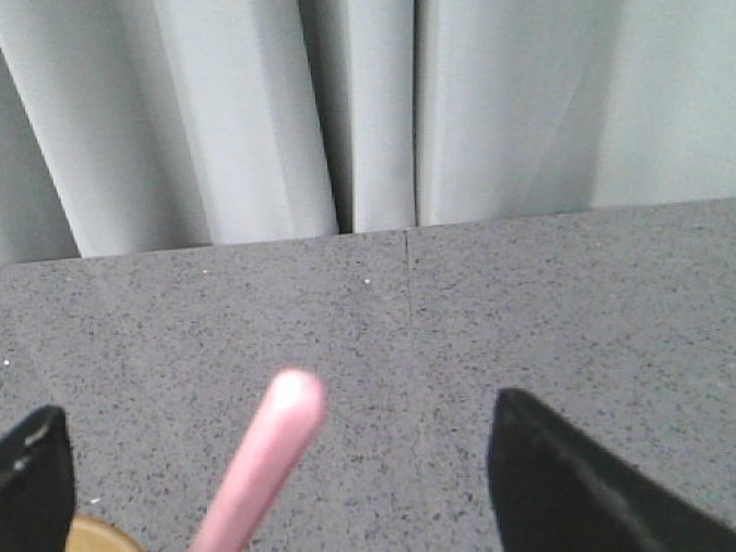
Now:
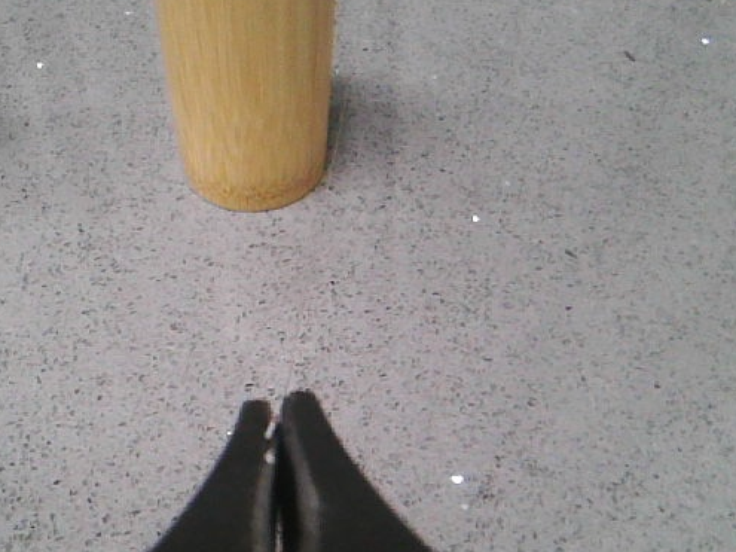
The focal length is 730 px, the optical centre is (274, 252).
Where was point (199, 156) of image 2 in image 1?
out of view
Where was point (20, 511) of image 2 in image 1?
out of view
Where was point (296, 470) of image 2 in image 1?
on the gripper
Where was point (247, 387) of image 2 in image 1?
out of view
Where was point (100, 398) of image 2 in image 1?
out of view
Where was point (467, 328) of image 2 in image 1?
out of view
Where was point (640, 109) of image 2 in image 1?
out of view
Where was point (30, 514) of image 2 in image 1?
out of view
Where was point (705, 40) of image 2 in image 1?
out of view
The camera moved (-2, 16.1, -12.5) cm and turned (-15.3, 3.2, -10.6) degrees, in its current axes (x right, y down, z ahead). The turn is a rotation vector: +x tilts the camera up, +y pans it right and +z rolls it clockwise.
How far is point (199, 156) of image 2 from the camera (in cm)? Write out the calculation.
Match in image 1: out of view, so can't triangulate
Depth ≈ 35.6 cm
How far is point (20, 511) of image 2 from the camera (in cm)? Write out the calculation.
Match in image 1: out of view, so can't triangulate
Depth ≈ 28.0 cm
